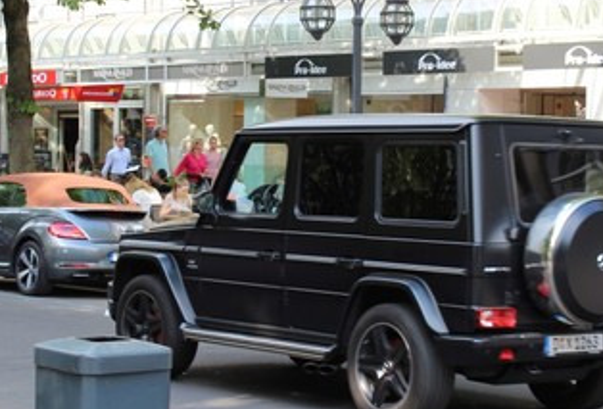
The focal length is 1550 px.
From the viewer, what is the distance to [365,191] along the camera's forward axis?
10755mm

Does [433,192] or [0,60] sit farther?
[0,60]

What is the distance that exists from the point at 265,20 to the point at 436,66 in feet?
20.4

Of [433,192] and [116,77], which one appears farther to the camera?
[116,77]

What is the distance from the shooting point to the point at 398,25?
78.0ft

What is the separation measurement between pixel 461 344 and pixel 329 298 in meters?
1.36

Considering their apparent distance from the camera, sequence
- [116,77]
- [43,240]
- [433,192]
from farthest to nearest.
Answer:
[116,77] > [43,240] > [433,192]

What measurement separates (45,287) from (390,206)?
31.6 feet

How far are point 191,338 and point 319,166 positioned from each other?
189 cm

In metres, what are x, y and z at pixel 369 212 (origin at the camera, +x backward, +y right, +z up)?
(-10.67, 0.47, -0.05)

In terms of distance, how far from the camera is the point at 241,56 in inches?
1416

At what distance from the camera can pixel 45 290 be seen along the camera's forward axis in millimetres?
19391

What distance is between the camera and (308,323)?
1108 cm

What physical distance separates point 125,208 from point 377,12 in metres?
14.6

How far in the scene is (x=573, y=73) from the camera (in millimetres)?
28887

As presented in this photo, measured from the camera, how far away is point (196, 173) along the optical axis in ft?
88.9

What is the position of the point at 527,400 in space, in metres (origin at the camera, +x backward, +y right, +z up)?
(-11.86, 1.72, -1.50)

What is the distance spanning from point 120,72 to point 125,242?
26.5 metres

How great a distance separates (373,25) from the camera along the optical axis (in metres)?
33.2

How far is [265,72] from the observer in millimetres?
34888

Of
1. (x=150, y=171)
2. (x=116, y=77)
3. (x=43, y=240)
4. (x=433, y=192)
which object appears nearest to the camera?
(x=433, y=192)

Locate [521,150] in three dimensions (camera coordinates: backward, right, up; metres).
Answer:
(-10.23, 1.45, 0.36)

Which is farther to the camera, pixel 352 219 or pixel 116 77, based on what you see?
pixel 116 77
